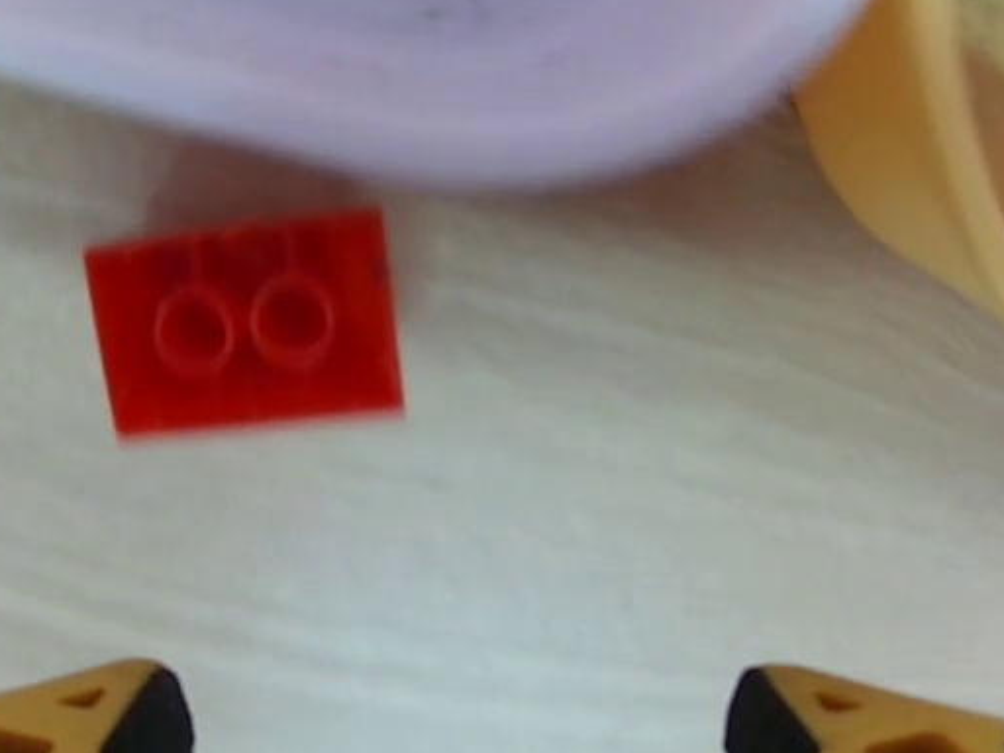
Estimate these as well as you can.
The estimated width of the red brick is 3.1 cm.
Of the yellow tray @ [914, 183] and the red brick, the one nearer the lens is the yellow tray.
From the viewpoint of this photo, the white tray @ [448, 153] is 7.6 cm away.
